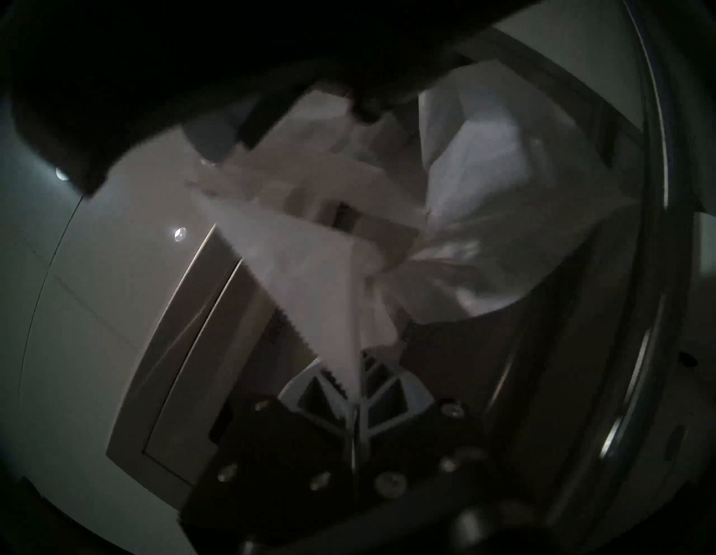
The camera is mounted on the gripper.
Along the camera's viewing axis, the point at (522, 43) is 0.188 meters out.
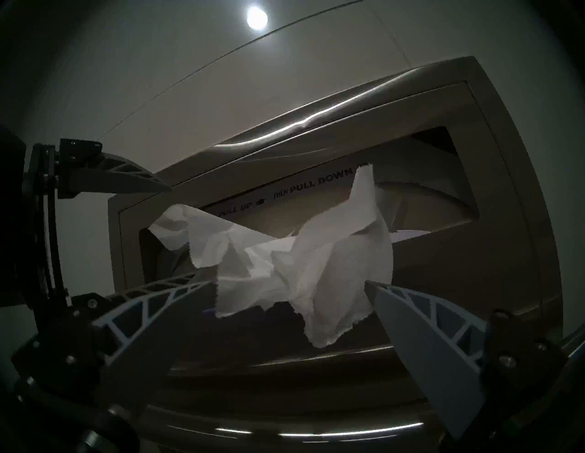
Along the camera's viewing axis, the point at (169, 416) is 0.144 meters out.
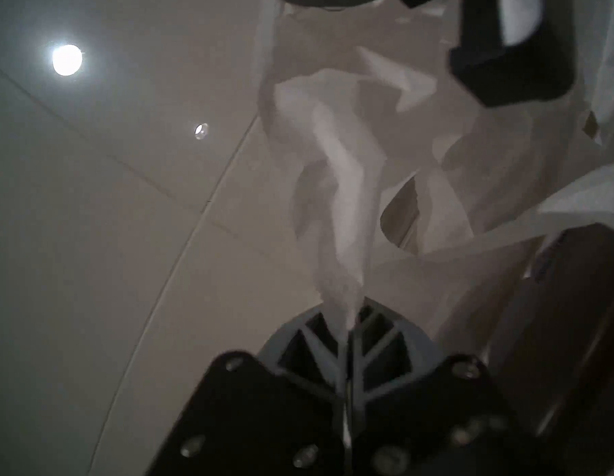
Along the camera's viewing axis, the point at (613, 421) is 0.196 meters out.
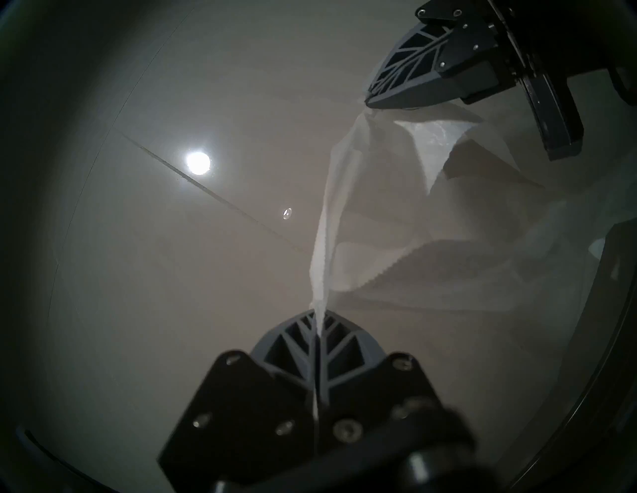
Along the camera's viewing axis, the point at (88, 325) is 0.319 meters out.
